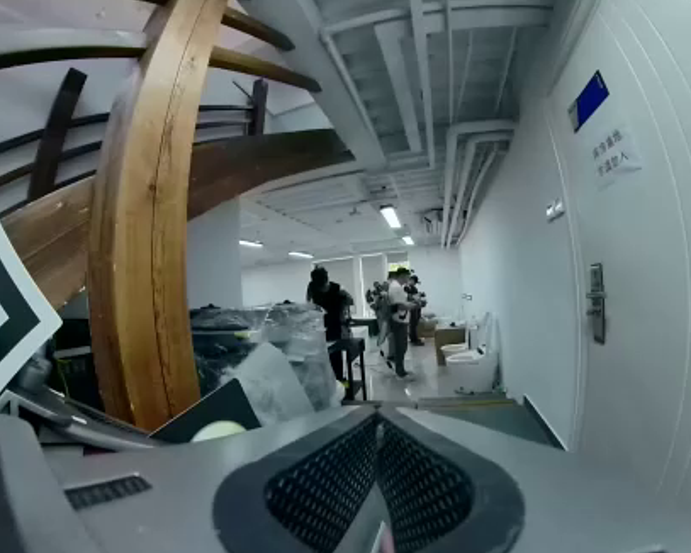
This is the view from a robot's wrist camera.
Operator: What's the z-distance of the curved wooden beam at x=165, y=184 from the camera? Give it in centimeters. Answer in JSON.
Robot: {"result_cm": 44.1}
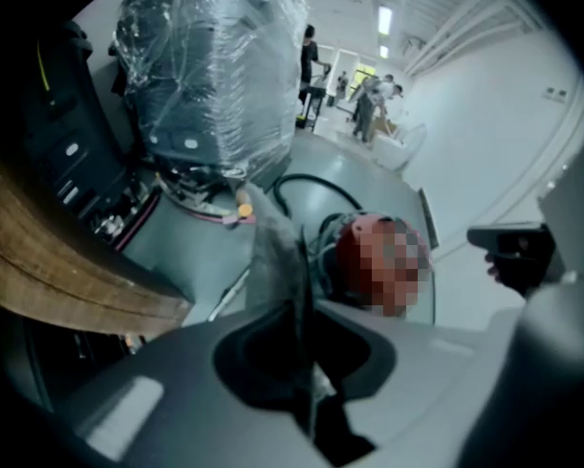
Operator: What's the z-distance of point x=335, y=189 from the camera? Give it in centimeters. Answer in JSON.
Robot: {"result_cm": 100.5}
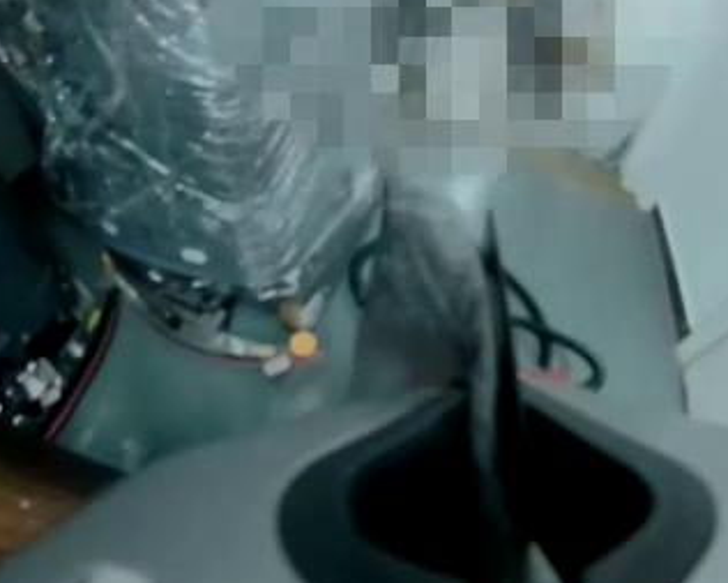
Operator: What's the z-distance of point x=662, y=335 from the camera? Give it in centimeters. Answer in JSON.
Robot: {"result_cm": 102.3}
